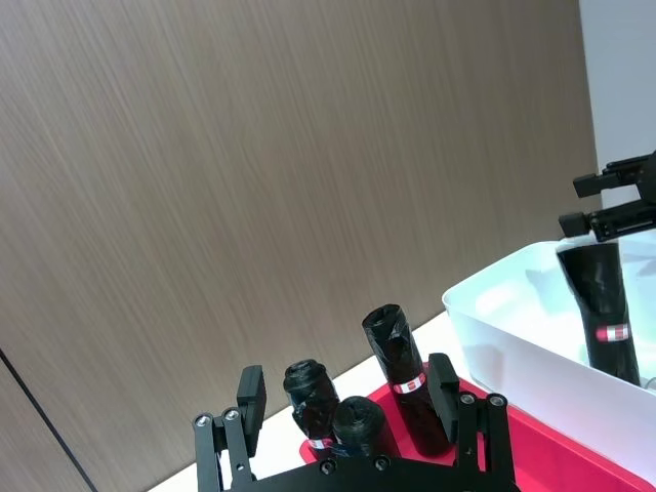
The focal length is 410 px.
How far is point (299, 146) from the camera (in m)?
0.541
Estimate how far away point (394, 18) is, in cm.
57.5
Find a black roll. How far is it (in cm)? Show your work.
Position in the image: (385, 325)
Edge pixels: (379, 308), (437, 454)
Size in the image = sqrt((437 - 379)**2 + (454 - 308)**2) = 157 px
Real size ~ 16.2 cm
Distance from the camera = focal length * real size / size in the image = 410 * 16.2 / 157 = 42.3 cm
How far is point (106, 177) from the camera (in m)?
0.449
